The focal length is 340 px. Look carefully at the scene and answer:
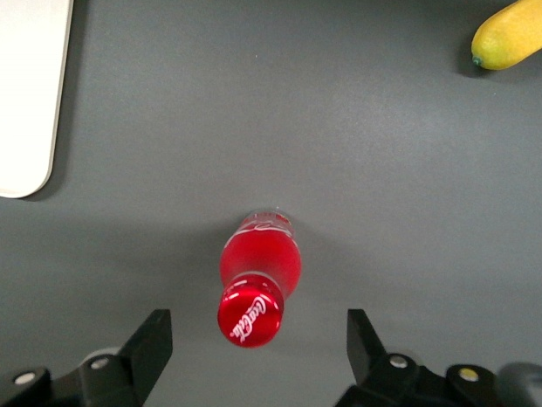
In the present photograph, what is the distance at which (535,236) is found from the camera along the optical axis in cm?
32.2

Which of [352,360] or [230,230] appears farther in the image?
[230,230]

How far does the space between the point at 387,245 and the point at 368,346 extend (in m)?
0.230

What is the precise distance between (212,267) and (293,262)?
0.143 metres

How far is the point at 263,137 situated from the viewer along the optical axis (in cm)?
31.3

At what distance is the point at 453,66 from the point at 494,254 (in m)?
0.185

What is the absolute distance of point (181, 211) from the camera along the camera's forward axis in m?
0.320

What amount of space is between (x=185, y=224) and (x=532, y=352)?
37.0 centimetres

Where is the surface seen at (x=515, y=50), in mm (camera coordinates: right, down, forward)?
(198, -124, 266)

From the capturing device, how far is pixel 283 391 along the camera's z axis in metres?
0.338

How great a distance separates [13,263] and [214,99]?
25.0cm

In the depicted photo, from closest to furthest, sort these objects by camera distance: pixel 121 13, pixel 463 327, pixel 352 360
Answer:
pixel 352 360
pixel 121 13
pixel 463 327

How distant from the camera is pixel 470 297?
328mm

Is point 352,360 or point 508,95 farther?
point 508,95

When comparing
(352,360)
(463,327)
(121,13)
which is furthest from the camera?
(463,327)

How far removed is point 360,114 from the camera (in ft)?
1.019

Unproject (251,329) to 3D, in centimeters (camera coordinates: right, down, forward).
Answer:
(-0.8, 5.2, 13.8)

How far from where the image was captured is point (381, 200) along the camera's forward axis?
0.318 meters

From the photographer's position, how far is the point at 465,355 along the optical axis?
0.334m

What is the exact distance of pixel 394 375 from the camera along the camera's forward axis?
0.298ft

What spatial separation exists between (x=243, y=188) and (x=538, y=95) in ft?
0.953

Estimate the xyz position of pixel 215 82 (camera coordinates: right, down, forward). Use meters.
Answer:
(-0.051, -0.111, 0.308)
